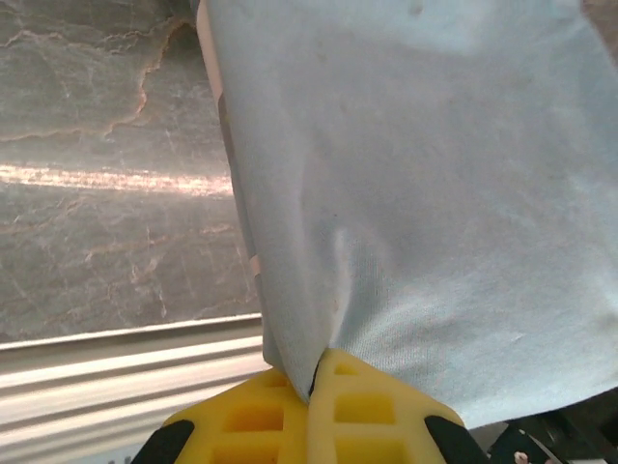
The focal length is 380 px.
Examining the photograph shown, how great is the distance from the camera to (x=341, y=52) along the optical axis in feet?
0.560

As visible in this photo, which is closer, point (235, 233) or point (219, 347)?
point (235, 233)

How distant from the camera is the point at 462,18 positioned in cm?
20.2

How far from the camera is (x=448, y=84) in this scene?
7.83 inches

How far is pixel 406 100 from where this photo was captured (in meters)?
0.185

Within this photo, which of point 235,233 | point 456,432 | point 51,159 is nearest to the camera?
point 456,432

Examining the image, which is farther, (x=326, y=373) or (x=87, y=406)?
(x=87, y=406)

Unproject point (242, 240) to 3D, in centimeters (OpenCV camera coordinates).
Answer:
(-3.7, 0.4, 23.0)

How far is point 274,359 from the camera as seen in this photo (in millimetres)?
82

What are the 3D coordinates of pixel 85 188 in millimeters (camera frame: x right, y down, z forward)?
(-101, -21, 174)

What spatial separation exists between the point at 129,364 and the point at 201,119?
0.160 metres

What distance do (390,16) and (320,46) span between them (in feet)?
0.149

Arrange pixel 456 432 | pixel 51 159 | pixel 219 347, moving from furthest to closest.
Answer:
pixel 219 347 → pixel 51 159 → pixel 456 432

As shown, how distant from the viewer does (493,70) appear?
0.700 feet

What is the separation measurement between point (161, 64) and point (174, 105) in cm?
1.8

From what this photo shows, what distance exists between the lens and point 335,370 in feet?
0.253

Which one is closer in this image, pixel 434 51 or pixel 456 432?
pixel 456 432

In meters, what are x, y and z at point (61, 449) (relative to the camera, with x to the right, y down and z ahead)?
(-0.158, 0.140, 0.245)

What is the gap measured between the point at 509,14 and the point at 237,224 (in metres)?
0.199

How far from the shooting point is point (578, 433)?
30.6 centimetres

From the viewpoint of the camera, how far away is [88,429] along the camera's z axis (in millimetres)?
247

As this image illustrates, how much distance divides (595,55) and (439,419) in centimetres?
28.5

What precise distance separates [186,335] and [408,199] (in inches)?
6.56
